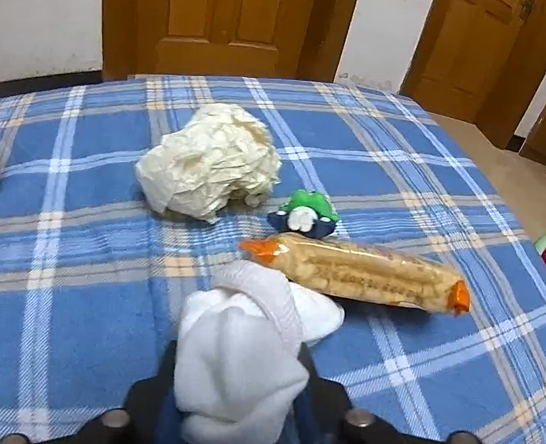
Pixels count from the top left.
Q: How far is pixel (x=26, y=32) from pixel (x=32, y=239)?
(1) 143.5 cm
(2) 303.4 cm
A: 1
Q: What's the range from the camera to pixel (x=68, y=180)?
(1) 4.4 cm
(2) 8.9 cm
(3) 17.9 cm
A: 3
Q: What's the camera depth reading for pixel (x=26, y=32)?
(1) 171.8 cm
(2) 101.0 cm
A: 2
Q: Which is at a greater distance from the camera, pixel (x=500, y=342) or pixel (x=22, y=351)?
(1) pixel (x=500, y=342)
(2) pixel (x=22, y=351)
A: 1
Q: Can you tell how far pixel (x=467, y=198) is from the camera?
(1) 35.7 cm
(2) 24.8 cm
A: 2
